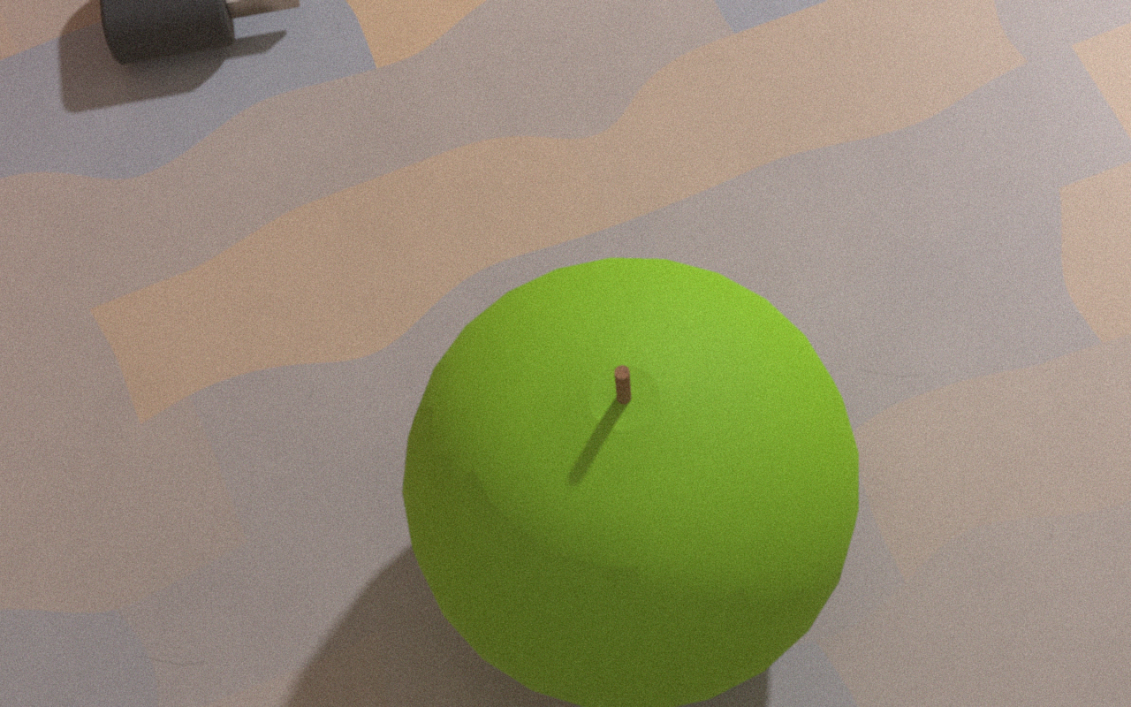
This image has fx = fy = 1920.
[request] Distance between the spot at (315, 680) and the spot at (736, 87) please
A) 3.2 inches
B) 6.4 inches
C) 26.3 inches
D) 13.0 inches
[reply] B
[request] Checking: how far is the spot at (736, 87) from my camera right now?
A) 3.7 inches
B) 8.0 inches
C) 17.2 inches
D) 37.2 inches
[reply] C
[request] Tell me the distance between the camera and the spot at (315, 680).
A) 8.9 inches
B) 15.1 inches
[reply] B
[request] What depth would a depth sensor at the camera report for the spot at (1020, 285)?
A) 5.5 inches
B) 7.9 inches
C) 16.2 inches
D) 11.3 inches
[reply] C
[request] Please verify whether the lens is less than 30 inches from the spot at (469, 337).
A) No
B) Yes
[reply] B
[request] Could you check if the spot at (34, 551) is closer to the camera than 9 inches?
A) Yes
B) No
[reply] B
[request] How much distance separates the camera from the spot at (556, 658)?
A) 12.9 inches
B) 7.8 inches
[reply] A
